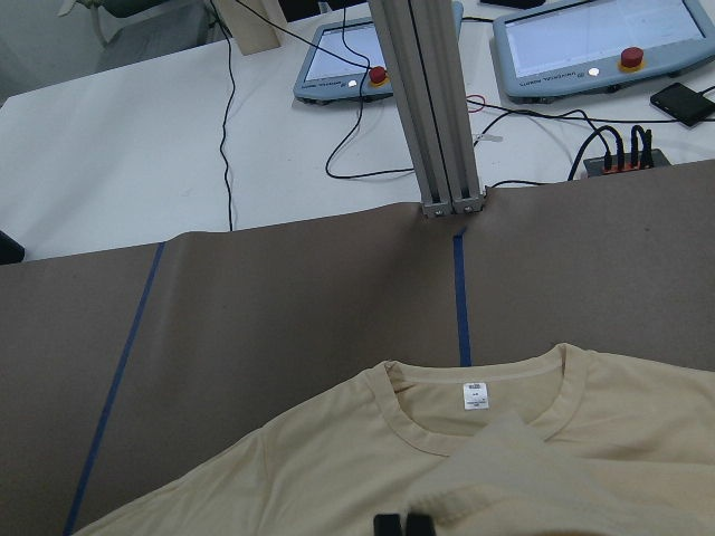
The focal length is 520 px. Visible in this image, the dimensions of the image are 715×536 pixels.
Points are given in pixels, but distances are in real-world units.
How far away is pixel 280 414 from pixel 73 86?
1195 mm

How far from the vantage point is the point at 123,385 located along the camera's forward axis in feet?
1.933

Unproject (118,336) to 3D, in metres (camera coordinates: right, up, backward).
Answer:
(-0.295, -0.086, -0.634)

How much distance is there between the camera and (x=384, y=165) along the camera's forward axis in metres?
0.819

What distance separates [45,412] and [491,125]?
0.719m

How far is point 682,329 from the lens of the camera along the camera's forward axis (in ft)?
1.467

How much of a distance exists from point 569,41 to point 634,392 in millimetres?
605

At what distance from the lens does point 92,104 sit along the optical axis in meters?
1.224

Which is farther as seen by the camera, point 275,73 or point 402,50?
point 275,73

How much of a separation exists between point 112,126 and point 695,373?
45.46 inches

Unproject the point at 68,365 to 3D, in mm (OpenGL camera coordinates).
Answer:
(-355, -122, -631)

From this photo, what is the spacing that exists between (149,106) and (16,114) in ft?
1.466

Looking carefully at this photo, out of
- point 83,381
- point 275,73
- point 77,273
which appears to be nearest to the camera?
point 83,381

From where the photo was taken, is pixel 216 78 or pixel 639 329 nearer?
pixel 639 329

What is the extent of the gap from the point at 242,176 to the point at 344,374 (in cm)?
50.7

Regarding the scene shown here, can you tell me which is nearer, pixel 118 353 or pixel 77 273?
pixel 118 353

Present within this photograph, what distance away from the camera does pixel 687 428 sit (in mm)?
405

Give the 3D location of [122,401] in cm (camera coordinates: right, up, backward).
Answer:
(-26.5, -15.1, -57.8)

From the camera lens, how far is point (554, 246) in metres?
0.529

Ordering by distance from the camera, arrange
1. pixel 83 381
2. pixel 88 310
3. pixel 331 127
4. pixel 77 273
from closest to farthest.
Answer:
pixel 83 381 → pixel 88 310 → pixel 77 273 → pixel 331 127

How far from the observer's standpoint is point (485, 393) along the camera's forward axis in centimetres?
46.5

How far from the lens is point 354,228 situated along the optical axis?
24.45 inches

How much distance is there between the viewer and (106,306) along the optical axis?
0.669 meters
